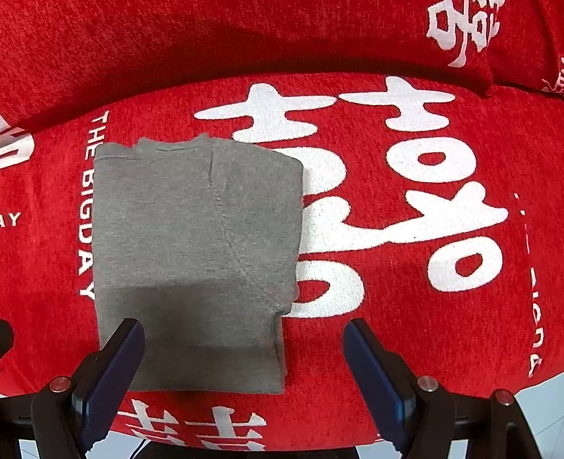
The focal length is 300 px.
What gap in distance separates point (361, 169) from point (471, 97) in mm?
266

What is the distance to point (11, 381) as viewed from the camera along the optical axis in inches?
12.56

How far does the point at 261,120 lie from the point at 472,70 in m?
0.365

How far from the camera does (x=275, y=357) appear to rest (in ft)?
0.860

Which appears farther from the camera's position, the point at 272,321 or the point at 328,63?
the point at 328,63

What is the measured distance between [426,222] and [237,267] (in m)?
0.227

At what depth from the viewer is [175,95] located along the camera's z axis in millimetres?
396

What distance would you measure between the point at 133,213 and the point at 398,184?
1.016ft

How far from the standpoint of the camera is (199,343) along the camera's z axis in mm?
266

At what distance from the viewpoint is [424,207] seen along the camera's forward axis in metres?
0.339

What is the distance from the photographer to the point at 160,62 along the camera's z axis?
1.113 feet

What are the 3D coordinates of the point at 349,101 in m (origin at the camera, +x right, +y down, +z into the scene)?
(0.095, -0.174, 0.381)

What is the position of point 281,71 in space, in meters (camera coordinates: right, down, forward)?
(0.005, -0.226, 0.392)

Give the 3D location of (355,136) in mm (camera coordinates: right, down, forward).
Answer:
(97, -118, 367)

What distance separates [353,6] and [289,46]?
10.3cm

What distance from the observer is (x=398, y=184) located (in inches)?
13.71

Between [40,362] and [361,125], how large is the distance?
587 mm

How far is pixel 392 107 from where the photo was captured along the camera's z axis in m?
0.377

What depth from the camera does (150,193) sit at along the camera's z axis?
305 millimetres
